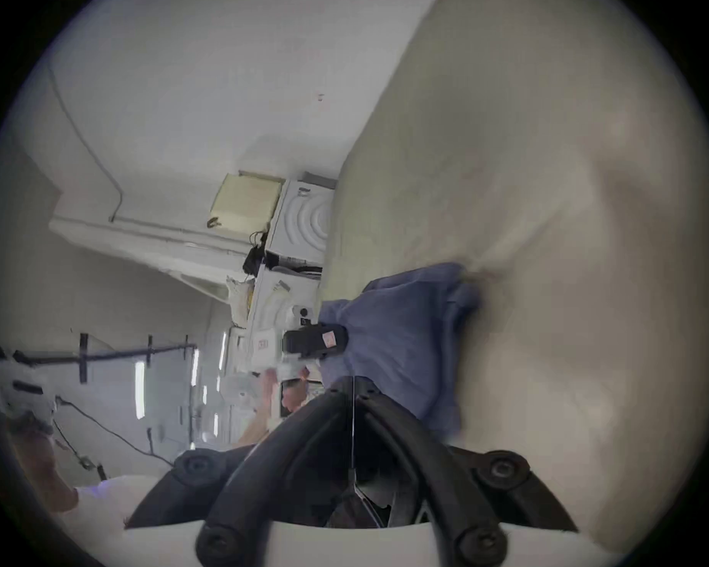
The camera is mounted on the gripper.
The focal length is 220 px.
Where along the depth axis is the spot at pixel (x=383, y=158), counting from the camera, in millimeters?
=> 467 mm
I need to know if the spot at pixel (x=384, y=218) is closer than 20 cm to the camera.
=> No
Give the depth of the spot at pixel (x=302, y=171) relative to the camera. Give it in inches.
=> 55.1 in
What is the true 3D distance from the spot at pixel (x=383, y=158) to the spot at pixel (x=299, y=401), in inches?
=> 21.8 in
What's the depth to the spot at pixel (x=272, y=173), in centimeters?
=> 143.9 cm
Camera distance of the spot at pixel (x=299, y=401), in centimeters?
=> 35.2 cm
